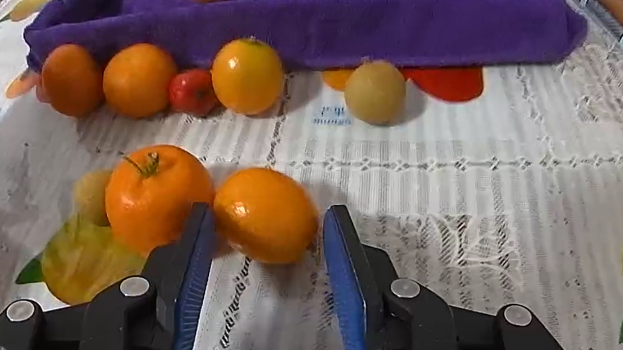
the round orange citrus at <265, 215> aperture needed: 0.035 metres
